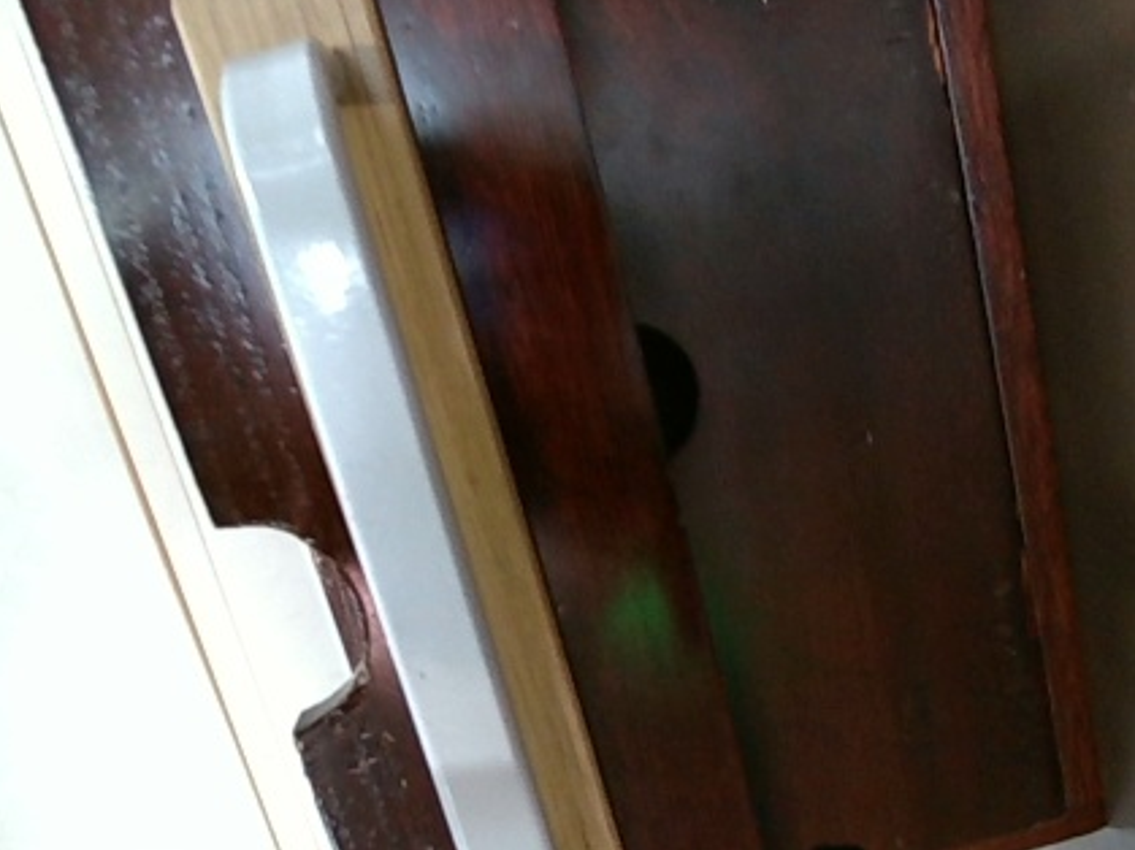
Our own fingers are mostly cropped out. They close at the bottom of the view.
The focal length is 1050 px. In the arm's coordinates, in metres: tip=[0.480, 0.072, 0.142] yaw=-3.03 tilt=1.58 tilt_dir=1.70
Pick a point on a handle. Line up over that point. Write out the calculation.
Handle: pixel (402, 548)
Spot straight below the gripper: (491, 814)
Offset right in the image: about -0.046 m
Offset up in the image: about 0.005 m
Image right, in the arm's axes = (cos(yaw), sin(yaw)) = (cos(-3.03), sin(-3.03)) = (-0.994, -0.111)
Image up, in the arm's axes = (-sin(yaw), cos(yaw)) = (0.111, -0.994)
Move = offset right * image right + offset up * image up = -0.046 * (-0.994, -0.111) + 0.005 * (0.111, -0.994) = (0.046, 0.000) m
Target = tip + move = (0.480, 0.072) + (0.046, 0.000) = (0.526, 0.072) m
Distance to move = sqrt(0.046^2 + 0.000^2) = 0.046 m
Lined up before moving (within 0.02 m)? 0.046 >= 0.02, so no
